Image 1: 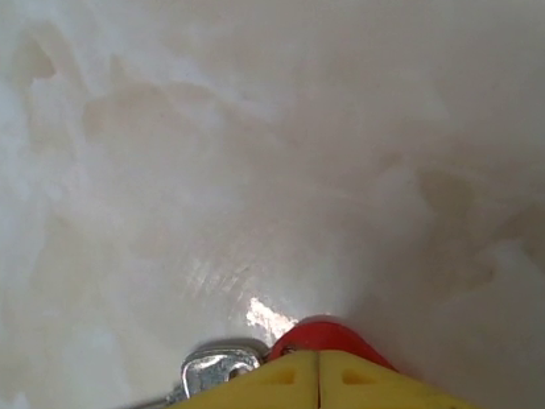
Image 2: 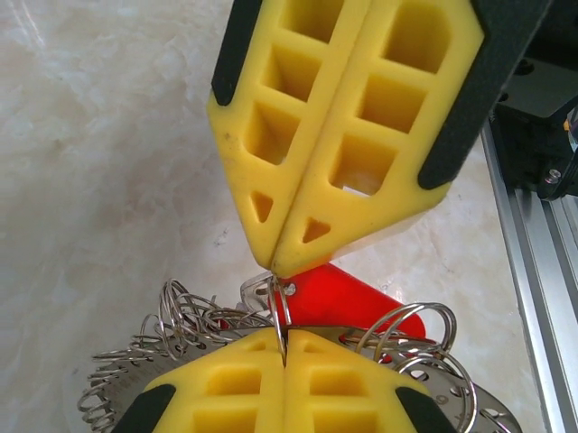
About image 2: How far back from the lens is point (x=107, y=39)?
approximately 35.2cm
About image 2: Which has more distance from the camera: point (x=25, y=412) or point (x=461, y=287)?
point (x=461, y=287)
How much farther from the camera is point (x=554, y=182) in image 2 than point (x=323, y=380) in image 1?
22.4cm
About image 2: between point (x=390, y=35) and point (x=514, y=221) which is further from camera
point (x=514, y=221)
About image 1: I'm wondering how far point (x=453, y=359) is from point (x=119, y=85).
approximately 8.6cm
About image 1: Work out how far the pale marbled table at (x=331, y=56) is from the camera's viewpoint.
approximately 9.2cm
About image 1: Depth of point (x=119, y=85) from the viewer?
approximately 11.3cm
